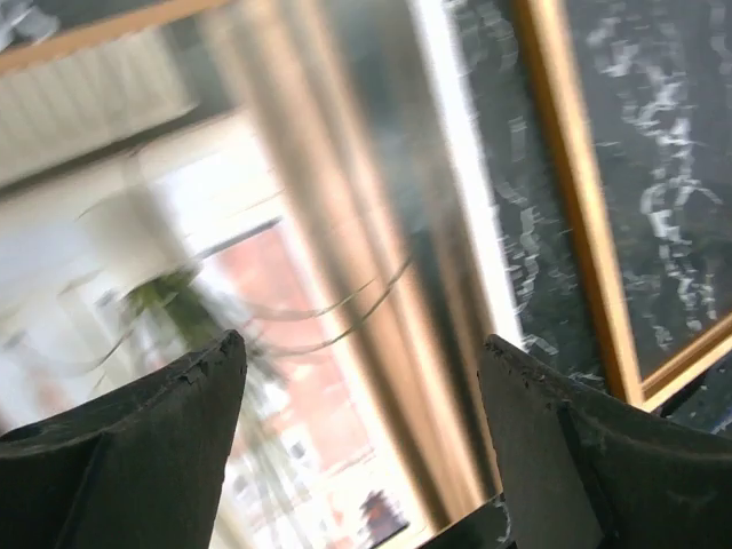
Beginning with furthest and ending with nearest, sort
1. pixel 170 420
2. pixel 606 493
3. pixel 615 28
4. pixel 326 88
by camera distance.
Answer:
pixel 615 28, pixel 326 88, pixel 170 420, pixel 606 493

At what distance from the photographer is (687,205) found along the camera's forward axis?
0.402 metres

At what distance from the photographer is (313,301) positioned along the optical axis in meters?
0.296

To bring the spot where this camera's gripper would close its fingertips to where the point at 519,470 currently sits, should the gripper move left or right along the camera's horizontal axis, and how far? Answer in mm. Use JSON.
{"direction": "right", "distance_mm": 36}

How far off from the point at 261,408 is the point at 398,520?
157 mm

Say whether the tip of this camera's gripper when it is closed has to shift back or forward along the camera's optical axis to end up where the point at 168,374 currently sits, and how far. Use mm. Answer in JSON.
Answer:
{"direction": "back", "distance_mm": 45}

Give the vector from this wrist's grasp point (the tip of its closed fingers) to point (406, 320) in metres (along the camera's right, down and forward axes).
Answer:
(0.029, 0.011, 0.175)

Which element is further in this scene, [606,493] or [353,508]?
[353,508]

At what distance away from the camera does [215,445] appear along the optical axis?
0.120 meters

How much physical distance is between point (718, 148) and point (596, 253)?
0.154 meters

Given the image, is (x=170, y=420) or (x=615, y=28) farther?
(x=615, y=28)

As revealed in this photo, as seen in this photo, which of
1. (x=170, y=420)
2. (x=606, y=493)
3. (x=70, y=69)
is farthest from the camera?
(x=70, y=69)

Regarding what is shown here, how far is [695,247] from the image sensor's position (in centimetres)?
42.0

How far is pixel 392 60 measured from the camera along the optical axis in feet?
0.890

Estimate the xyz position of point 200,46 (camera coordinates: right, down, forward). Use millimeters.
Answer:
(-78, -108, 234)

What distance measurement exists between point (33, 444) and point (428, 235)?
0.871 feet

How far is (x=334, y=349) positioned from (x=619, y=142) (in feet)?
0.825

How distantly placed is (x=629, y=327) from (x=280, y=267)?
308 millimetres

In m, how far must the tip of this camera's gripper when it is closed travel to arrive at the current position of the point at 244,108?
0.155

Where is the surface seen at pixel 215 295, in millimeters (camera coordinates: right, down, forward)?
(-83, 12, 272)

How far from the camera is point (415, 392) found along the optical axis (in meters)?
0.345

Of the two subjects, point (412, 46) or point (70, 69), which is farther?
point (412, 46)

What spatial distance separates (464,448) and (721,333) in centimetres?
28.5

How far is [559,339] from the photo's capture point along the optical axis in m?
0.389

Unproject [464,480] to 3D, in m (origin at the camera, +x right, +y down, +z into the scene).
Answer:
(0.079, 0.164, 0.389)

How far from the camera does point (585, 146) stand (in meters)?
0.321

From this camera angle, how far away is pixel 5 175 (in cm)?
22.0
